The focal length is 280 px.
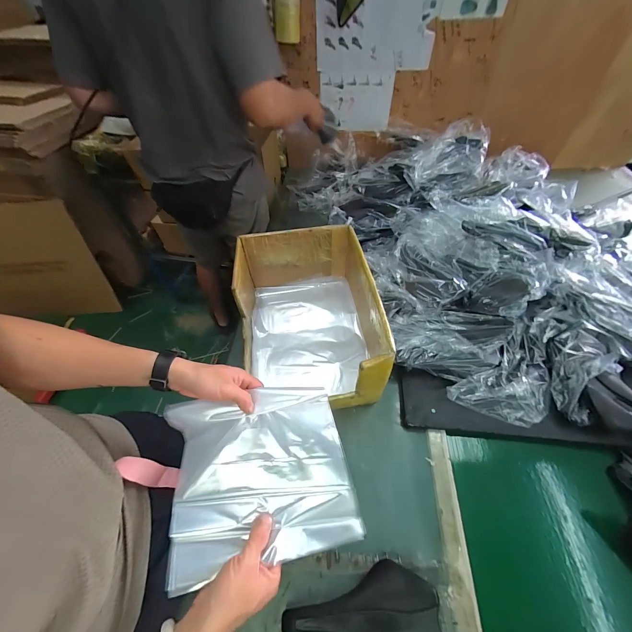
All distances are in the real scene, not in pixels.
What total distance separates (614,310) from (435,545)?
1.990ft

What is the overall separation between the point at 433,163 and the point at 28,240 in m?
1.990

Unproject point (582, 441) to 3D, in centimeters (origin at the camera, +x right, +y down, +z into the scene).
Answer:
(54.5, 25.7, 57.4)

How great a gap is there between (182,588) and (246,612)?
0.291ft

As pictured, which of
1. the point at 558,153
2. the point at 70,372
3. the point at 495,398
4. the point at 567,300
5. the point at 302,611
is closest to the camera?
the point at 70,372

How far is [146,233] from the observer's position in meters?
1.894

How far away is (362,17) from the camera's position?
3.008ft

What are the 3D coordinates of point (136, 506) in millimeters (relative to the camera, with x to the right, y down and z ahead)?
(-262, 278, 411)

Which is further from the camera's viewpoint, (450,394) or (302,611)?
(450,394)

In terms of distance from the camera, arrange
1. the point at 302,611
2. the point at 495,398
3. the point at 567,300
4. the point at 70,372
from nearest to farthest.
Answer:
the point at 70,372 → the point at 302,611 → the point at 495,398 → the point at 567,300

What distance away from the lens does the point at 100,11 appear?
577 mm

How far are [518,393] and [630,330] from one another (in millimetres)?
276

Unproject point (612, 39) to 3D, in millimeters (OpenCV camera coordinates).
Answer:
(961, -896, 911)

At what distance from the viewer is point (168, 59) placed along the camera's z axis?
0.632 meters

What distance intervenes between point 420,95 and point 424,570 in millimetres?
1464

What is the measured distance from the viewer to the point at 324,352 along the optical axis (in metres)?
0.744

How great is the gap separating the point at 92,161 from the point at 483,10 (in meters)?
1.739

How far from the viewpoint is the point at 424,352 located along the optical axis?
66.6 centimetres

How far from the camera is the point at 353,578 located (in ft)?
1.564

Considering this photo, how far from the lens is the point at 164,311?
186.9cm

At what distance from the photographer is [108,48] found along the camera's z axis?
0.629 metres

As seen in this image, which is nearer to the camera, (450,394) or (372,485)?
(372,485)

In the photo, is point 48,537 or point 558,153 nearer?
point 48,537
